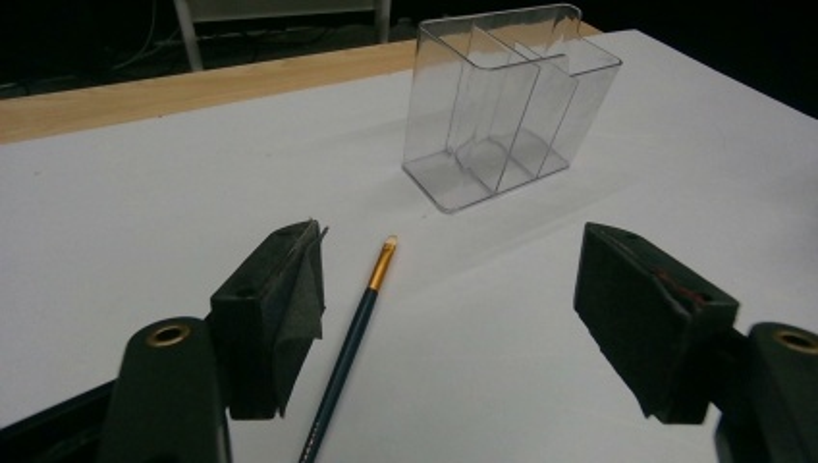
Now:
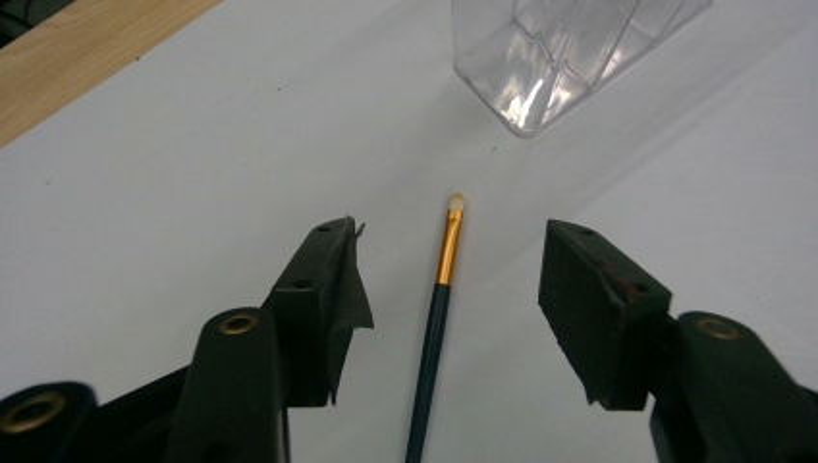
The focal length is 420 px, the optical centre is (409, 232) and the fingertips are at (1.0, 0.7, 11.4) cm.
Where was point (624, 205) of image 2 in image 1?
[514, 264]
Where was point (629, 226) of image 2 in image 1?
[519, 278]
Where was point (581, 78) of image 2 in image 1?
[488, 187]
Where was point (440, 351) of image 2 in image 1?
[361, 339]
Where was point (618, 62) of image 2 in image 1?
[511, 184]
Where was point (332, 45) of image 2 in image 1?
[316, 139]
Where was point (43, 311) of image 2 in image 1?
out of view
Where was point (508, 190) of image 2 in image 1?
[431, 241]
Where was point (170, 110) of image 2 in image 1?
[173, 150]
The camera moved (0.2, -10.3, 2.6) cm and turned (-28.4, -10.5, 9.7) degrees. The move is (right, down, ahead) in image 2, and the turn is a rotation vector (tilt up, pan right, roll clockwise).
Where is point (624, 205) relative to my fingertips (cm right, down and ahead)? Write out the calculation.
Same point in image 1: (514, 264)
Lens distortion: small
Corrected for the turn = (514, 264) rotated by (28.4, 10.5, -9.7) degrees = (603, 9)
Parallax in y = 9 - 205 = -196 px
Pixels from centre = 9 - 232 = -223 px
Depth = (focal length * move down - pixels from centre * move ahead) / parallax = (420 * (-10.3) - (-223) * 2.6) / (-196) = (-4326 - (-579.8)) / (-196) = -3746.2 / (-196) = 19.1 cm
Right of the camera = (x - centre x) * depth / focal length = (624 - 409) * 19.1 / 420 = 9.8 cm
Down from the camera = (y - centre y) * depth / focal length = (205 - 232) * 19.1 / 420 = -1.2 cm
From the fingertips = (right, down, depth) - fingertips = (9.8, -1.2, 19.1) - (1.0, 0.7, 11.4) = (8.8, -1.9, 7.7) cm
Is that point where the fingertips would close? no
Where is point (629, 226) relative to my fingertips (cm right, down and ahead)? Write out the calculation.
Same point in image 1: (519, 278)
Lens distortion: small
Corrected for the turn = (519, 278) rotated by (28.4, 10.5, -9.7) degrees = (610, 26)
Parallax in y = 26 - 226 = -200 px
Pixels from centre = 26 - 232 = -206 px
Depth = (focal length * move down - pixels from centre * move ahead) / parallax = (420 * (-10.3) - (-206) * 2.6) / (-200) = (-4326 - (-535.6)) / (-200) = -3790.4 / (-200) = 19.0 cm
Right of the camera = (x - centre x) * depth / focal length = (629 - 409) * 19.0 / 420 = 10.0 cm
Down from the camera = (y - centre y) * depth / focal length = (226 - 232) * 19.0 / 420 = -0.3 cm
From the fingertips = (right, down, depth) - fingertips = (10.0, -0.3, 19.0) - (1.0, 0.7, 11.4) = (9.0, -1.0, 7.6) cm
Is that point where the fingertips would close? no
